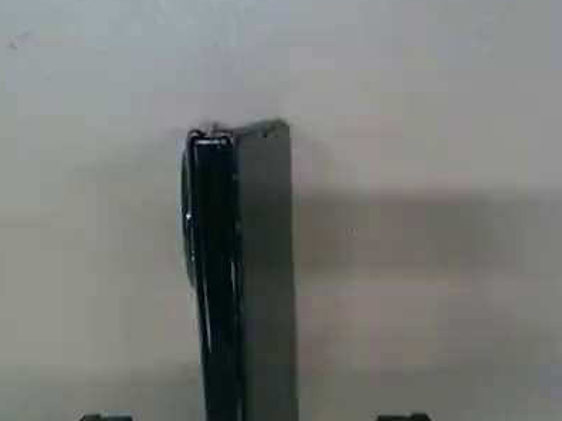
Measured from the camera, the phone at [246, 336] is 14.8 centimeters away.
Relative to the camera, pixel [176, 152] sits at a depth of 20.5 centimeters.
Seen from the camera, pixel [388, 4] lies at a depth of 19.0 centimeters.
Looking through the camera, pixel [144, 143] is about 20.5 centimeters away.
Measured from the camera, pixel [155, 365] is 22.3 centimeters away.
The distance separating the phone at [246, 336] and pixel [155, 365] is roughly 9.1 centimeters.
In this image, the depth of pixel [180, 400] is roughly 22.6 centimeters.
